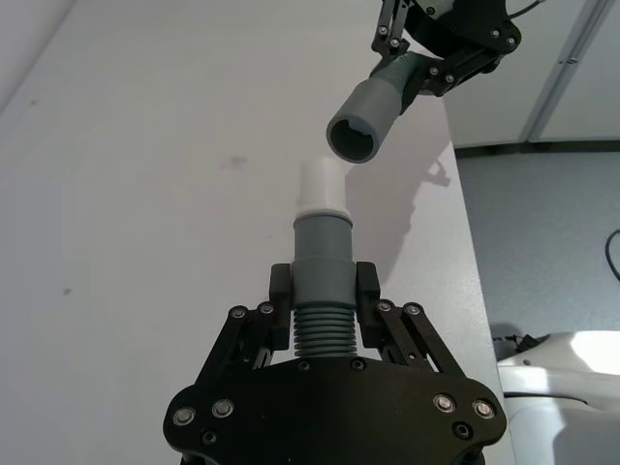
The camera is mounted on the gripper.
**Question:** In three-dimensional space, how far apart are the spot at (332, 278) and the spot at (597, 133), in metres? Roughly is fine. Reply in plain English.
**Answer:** They're about 1.26 m apart.

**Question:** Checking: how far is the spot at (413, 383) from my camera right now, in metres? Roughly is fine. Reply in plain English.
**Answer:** It's about 0.11 m away.

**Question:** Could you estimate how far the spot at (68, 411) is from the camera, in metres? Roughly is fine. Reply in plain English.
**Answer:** Looks like 0.22 m.

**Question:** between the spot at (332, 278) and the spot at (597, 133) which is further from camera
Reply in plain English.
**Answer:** That's the spot at (597, 133).

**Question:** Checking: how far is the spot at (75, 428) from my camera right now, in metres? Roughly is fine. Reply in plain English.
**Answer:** Estimated at 0.21 m.

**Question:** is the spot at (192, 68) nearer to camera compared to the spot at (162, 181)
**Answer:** no

